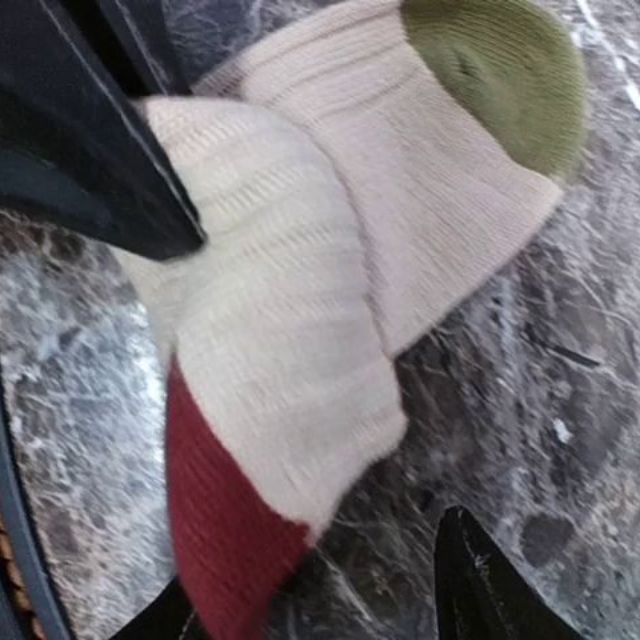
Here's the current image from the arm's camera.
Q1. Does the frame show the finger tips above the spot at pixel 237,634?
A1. yes

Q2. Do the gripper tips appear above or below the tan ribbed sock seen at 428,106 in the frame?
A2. below

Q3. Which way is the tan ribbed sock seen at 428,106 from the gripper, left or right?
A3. right

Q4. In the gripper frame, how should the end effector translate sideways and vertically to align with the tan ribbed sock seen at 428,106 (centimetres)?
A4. right: 2.1, up: 9.0

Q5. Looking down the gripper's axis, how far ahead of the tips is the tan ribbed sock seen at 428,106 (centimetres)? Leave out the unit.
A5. 5.5

